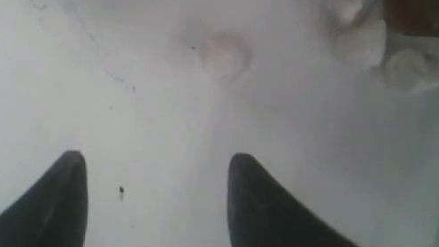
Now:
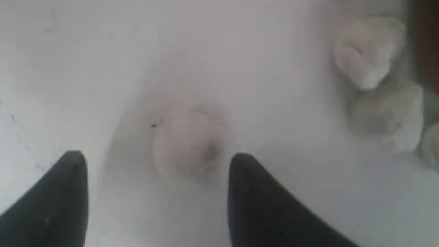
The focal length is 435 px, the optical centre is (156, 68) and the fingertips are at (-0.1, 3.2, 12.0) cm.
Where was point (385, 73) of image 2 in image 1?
[358, 9]
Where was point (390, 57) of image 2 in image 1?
out of view
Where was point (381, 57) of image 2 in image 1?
out of view
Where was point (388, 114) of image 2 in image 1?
[361, 42]
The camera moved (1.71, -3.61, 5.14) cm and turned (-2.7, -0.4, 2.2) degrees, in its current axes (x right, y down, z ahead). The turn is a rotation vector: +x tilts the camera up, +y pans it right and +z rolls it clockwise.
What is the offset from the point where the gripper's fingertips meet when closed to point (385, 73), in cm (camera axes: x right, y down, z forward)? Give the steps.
Match in image 1: (358, 9)
Lens distortion: small
With the camera's turn undone = (358, 9) rotated by (2.7, 0.4, -2.2) degrees = (360, -20)
Parallax in y = -20 − 73 = -93 px
Pixels from centre = -20 − 68 = -88 px
Depth = (focal length × move down − pixels from centre × move ahead) ÷ parallax = (435 × (-3.61) − (-88) × 5.14) ÷ (-93) = (-1570.35 − (-452.32)) ÷ (-93) = -1118.03 ÷ (-93) = 12.0 cm
Right of the camera = (x − centre x) × depth ÷ focal length = (385 − 156) × 12.0 ÷ 435 = 6.3 cm
Down from the camera = (y − centre y) × depth ÷ focal length = (73 − 68) × 12.0 ÷ 435 = 0.1 cm
From the fingertips = (right, down, depth) − fingertips = (6.3, 0.1, 12.0) − (-0.1, 3.2, 12.0) = (6.4, -3.1, 0.0) cm
Between the fingers? no
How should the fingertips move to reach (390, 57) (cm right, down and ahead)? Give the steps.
Match in image 1: out of view, so can't triangulate
Estimated depth ≈ 12.5 cm
Right of the camera = (x − centre x) × depth ÷ focal length = (390 − 156) × 12.5 ÷ 435 = 6.7 cm
Down from the camera = (y − centre y) × depth ÷ focal length = (57 − 68) × 12.5 ÷ 435 = -0.3 cm
From the fingertips = (right, down, depth) − fingertips = (6.7, -0.3, 12.5) − (-0.1, 3.2, 12.0) = (6.8, -3.5, 0.5) cm
Between the fingers? no
